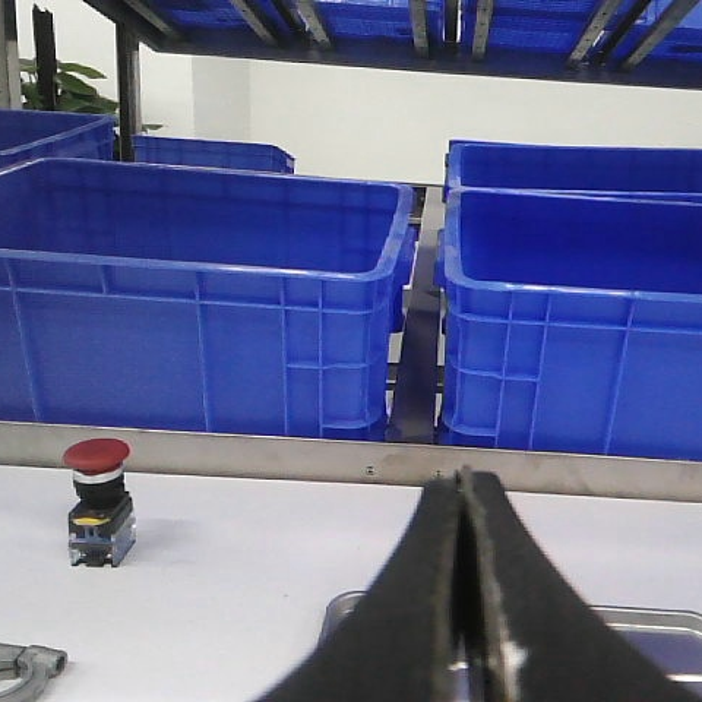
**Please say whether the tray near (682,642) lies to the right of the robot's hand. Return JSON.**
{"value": true}

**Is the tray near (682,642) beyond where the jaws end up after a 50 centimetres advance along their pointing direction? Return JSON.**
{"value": false}

